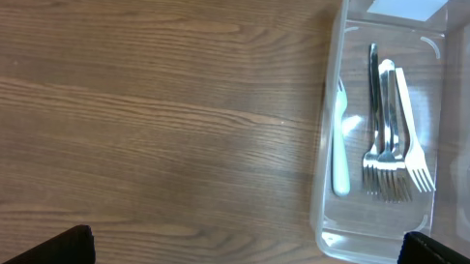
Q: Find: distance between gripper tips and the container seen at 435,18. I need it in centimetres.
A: ~44.1 centimetres
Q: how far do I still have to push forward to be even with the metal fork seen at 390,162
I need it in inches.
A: ~11.0 inches
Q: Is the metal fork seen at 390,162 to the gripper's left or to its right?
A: right
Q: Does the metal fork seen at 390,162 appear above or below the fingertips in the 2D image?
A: above
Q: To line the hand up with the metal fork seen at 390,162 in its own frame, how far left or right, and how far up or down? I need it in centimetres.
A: right: 18.5 centimetres; down: 14.6 centimetres
